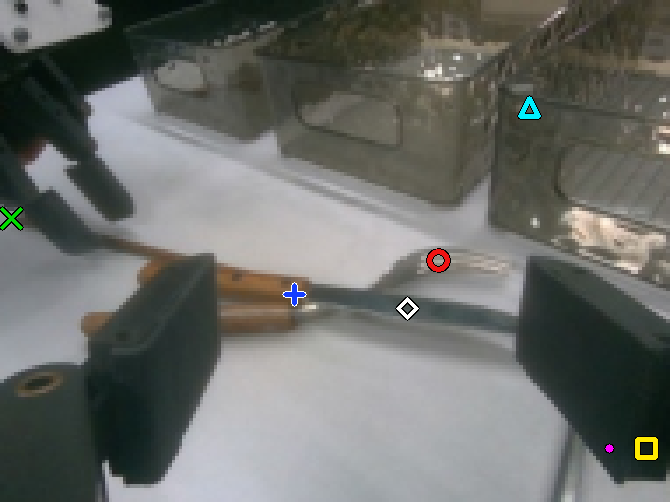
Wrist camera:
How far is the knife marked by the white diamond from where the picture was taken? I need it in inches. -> 7.7 inches
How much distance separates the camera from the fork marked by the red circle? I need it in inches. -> 8.9 inches
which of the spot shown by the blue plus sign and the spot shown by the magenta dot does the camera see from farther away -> the spot shown by the blue plus sign
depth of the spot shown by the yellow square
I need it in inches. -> 2.8 inches
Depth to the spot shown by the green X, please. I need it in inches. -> 12.6 inches
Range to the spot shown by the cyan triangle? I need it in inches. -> 8.0 inches
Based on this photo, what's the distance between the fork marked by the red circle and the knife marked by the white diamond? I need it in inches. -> 1.6 inches
